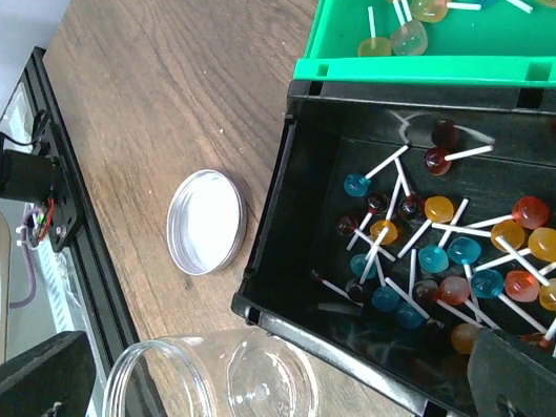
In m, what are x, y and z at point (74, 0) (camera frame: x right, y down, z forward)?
(-0.310, -0.316, 0.612)

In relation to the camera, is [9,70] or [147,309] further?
[9,70]

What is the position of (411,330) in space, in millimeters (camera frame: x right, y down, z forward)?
(70, 64, 214)

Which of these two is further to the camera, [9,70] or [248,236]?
[9,70]

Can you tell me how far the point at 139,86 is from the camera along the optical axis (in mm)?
453

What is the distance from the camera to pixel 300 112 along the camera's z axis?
9.21 inches

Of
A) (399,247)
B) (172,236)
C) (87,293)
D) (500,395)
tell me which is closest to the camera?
(500,395)

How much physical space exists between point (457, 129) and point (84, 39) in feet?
1.834

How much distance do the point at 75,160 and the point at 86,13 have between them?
0.722 feet

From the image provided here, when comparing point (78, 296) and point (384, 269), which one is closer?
point (384, 269)

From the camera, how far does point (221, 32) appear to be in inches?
14.72

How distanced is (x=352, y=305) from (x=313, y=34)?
0.163 m

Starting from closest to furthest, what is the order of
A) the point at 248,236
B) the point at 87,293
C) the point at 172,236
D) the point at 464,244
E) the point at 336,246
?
the point at 464,244 → the point at 336,246 → the point at 248,236 → the point at 172,236 → the point at 87,293

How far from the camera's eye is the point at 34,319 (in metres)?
0.534

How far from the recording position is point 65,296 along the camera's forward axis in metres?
0.487

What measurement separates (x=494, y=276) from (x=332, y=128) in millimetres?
121

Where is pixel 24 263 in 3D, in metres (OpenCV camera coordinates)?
(-0.362, 0.078, 0.578)

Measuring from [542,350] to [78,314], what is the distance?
44.8cm

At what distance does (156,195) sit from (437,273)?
280mm

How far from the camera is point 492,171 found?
0.207 m

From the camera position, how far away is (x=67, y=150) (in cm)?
54.8

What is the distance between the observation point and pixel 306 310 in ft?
0.686

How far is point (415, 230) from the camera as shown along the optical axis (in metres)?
0.228
